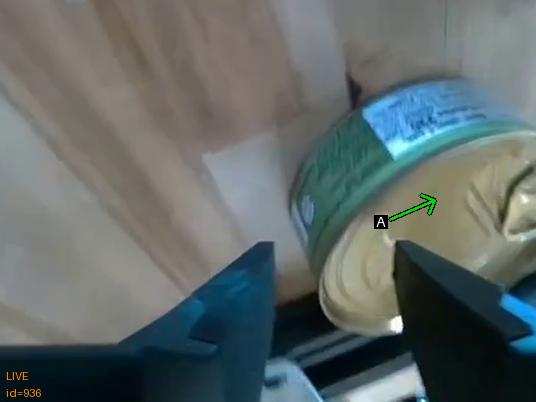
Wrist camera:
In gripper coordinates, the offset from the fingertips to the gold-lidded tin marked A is 3 cm to the right, 1 cm up and 1 cm forward.
